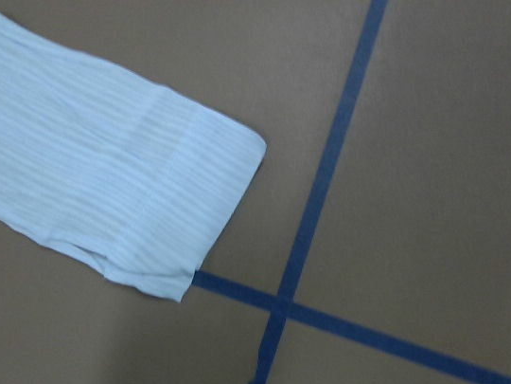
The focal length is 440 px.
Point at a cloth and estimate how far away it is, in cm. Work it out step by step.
Location: (121, 174)
Endpoints: (26, 235), (112, 63)
Span in pixels = √((112 − 26)² + (235 − 63)²) = 192 px
Actual span ≈ 12.3 cm
Distance = focal length × actual span / span in pixels = 440 × 12.3 / 192 = 28.2 cm
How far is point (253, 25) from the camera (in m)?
0.280
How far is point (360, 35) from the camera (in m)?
0.274
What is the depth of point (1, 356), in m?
0.270
